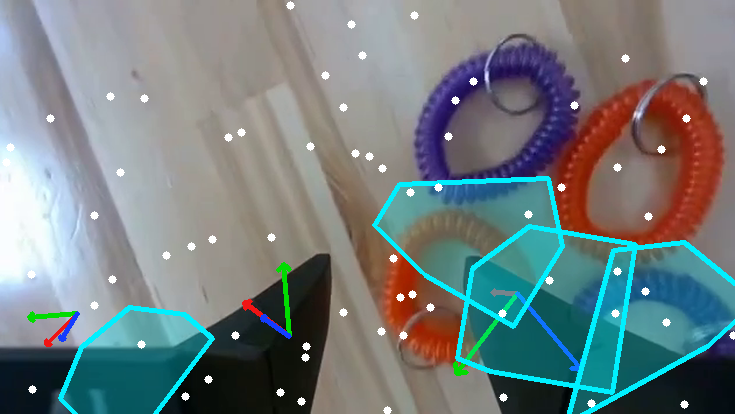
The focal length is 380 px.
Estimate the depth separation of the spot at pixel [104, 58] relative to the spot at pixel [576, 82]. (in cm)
About 3.0 centimeters further away.
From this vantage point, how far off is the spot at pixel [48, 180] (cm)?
16.4 centimeters.
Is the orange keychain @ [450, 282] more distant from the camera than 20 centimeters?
no
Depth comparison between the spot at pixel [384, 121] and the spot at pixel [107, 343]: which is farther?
The spot at pixel [107, 343] is further away.
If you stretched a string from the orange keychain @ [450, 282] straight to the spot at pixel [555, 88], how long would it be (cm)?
roughly 7.3 centimeters
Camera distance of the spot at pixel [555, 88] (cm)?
12.0 centimeters.
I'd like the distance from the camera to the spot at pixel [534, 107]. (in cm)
Looks like 12.7 centimeters.
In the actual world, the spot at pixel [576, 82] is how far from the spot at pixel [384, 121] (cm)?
Estimated: 6.7 centimeters.
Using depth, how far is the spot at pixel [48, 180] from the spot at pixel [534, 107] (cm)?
Roughly 20.1 centimeters.
